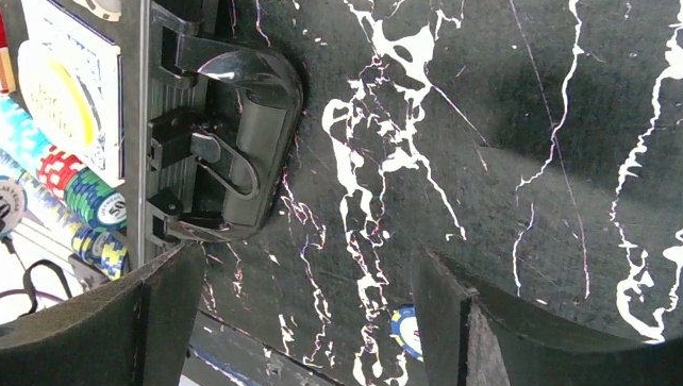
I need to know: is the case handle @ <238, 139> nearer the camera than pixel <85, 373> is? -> nope
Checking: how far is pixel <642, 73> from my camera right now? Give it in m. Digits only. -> 0.149
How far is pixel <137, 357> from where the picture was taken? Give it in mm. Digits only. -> 97
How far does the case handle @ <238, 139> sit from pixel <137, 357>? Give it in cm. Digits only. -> 15.3
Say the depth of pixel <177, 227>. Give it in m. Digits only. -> 0.279
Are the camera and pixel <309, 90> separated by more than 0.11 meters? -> yep
